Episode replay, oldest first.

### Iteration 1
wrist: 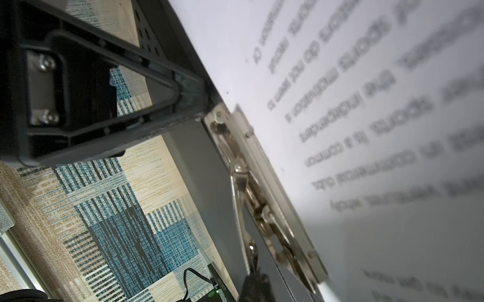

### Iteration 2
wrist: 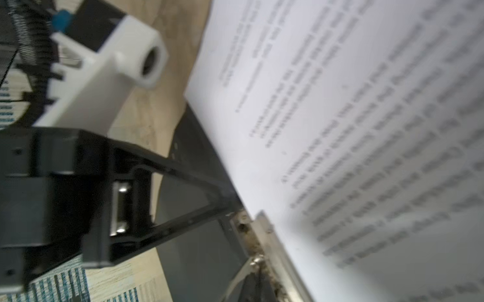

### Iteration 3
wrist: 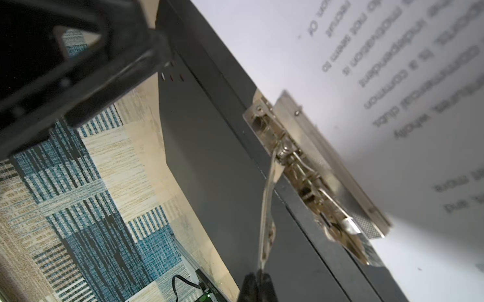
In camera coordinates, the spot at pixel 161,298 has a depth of 73.6 cm.
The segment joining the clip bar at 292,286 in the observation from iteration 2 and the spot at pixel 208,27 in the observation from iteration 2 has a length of 16.5 cm.
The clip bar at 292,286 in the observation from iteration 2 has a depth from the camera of 11.7 cm.
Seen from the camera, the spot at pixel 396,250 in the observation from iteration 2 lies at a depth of 7.6 cm.
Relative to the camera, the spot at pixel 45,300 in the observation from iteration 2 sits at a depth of 56.1 cm.
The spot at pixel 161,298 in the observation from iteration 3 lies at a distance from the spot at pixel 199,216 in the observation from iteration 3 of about 58.9 cm.
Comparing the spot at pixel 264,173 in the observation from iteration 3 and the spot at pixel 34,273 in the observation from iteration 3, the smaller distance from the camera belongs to the spot at pixel 264,173 in the observation from iteration 3.
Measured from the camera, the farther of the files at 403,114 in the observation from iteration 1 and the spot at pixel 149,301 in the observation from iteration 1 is the spot at pixel 149,301 in the observation from iteration 1.
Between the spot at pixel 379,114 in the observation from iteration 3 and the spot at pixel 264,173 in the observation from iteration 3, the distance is 8.6 cm.
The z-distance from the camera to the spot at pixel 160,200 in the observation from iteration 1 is 72.3 cm.
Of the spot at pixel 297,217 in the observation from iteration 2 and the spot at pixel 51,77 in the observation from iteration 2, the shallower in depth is the spot at pixel 297,217 in the observation from iteration 2.
